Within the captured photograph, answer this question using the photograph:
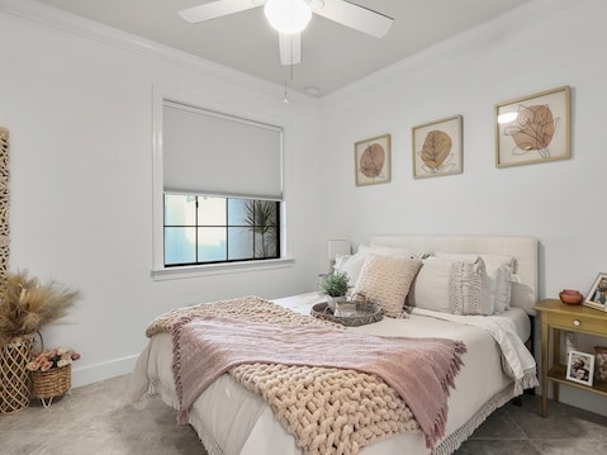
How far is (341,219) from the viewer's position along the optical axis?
3.96 m

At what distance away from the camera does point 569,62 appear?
7.05 ft

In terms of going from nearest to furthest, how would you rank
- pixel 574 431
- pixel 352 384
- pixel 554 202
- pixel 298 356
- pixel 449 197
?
1. pixel 352 384
2. pixel 298 356
3. pixel 574 431
4. pixel 554 202
5. pixel 449 197

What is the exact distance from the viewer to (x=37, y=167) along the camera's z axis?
8.71ft

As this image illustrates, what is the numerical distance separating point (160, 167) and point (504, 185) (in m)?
2.86

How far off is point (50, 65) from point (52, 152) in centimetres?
63

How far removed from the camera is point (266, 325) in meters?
1.95

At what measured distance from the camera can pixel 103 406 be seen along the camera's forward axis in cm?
246

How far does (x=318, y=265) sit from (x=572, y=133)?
9.28 ft

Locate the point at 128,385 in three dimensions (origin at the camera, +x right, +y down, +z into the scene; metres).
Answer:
(-1.31, 1.20, 2.77)

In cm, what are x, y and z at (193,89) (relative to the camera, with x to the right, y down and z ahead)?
(-100, -128, 332)

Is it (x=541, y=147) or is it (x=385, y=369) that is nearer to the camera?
(x=385, y=369)

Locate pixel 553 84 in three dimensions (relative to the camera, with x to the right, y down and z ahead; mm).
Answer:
(1722, -986, 2226)

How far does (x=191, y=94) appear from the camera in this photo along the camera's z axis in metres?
3.31

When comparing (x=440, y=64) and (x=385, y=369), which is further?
(x=440, y=64)

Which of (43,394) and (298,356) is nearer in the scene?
(298,356)

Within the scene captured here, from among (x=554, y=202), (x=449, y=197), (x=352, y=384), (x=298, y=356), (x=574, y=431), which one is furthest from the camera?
(x=449, y=197)

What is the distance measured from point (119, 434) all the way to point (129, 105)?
241cm

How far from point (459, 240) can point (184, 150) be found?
259cm

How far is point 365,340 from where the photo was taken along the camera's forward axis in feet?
5.45

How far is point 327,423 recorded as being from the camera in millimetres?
1063

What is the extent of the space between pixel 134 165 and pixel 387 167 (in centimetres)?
227

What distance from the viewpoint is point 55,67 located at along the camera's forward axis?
2711 millimetres
